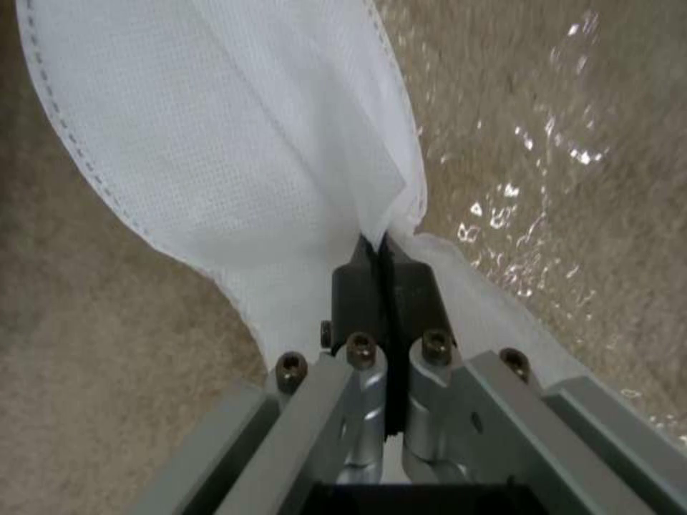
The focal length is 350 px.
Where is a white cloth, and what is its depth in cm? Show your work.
Pixel: (242, 129)
Edges: (174, 258), (413, 120)
Apparent size = sqrt((413 - 174)^2 + (258 - 120)^2) = 276 px
Real size: about 11.4 cm
Distance = focal length * real size / apparent size = 350 * 11.4 / 276 = 14.5 cm
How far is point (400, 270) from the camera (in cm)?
11.9
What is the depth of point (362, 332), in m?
0.10
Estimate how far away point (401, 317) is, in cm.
10.4
